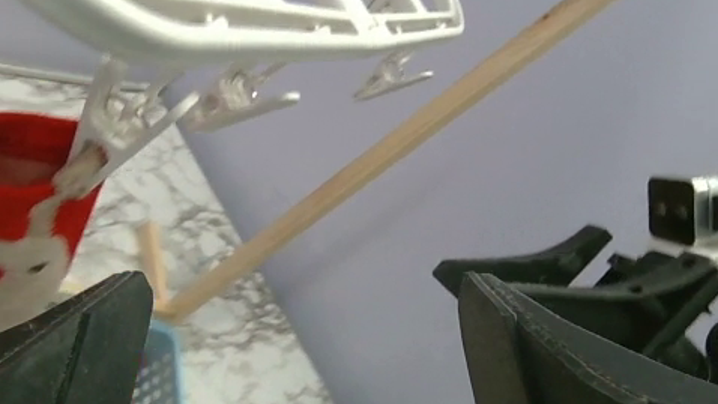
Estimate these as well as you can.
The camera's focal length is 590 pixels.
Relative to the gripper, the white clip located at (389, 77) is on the right.
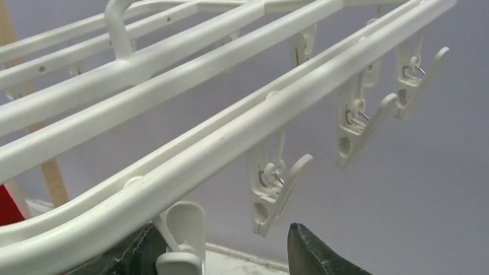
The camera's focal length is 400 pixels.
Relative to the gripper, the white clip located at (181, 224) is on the left.
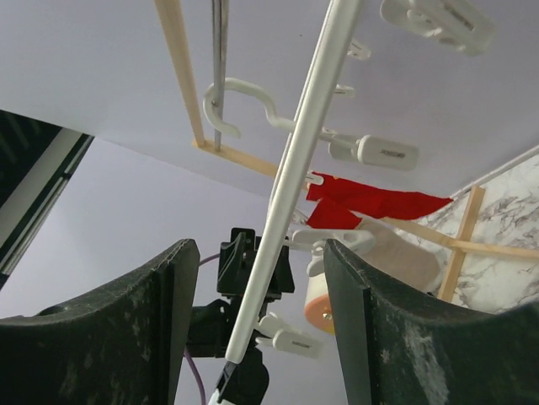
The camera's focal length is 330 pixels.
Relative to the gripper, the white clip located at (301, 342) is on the right.
